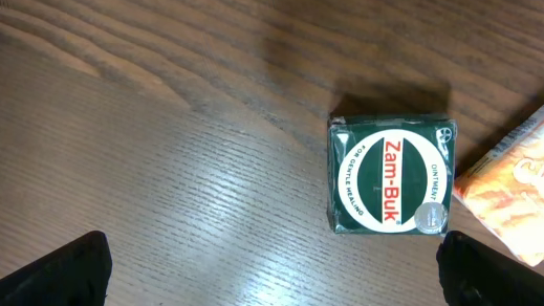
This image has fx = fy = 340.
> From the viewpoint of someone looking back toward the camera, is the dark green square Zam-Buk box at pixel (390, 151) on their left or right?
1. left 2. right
1
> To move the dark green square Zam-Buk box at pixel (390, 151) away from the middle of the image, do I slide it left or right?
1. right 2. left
1
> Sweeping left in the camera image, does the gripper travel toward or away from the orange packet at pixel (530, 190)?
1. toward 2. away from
2
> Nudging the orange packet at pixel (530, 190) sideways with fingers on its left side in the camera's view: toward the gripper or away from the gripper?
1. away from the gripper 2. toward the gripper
1
